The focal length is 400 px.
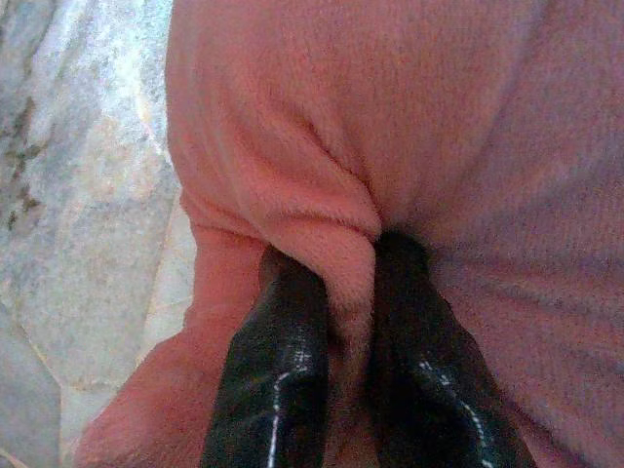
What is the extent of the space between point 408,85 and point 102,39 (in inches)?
21.29

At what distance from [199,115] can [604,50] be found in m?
0.08

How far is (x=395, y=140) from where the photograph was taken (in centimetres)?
6.9

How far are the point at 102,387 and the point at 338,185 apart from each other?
0.42 m

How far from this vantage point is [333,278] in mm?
67

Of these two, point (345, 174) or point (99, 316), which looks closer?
point (345, 174)

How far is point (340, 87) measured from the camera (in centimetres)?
6.7

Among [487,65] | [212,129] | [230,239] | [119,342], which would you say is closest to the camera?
[487,65]

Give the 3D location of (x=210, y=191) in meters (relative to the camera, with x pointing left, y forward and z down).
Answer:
(0.031, 0.119, -0.013)

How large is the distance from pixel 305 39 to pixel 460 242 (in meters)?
0.05

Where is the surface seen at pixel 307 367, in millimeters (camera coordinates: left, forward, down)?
(1, 58, 19)

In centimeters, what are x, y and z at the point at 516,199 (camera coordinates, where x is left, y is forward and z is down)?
(-3.6, 7.0, -0.7)

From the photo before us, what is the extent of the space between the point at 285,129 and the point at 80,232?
435mm

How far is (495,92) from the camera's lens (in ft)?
0.20

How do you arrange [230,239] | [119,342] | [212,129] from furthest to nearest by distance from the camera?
[119,342], [230,239], [212,129]

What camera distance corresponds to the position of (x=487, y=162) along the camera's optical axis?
68 mm

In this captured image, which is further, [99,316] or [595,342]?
[99,316]

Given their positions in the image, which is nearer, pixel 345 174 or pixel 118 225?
pixel 345 174

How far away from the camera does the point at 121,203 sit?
1.402ft

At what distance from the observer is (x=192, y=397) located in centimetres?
7.9

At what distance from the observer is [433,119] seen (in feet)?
0.22

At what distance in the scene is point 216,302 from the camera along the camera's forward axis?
111mm

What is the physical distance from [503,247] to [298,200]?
0.135 ft
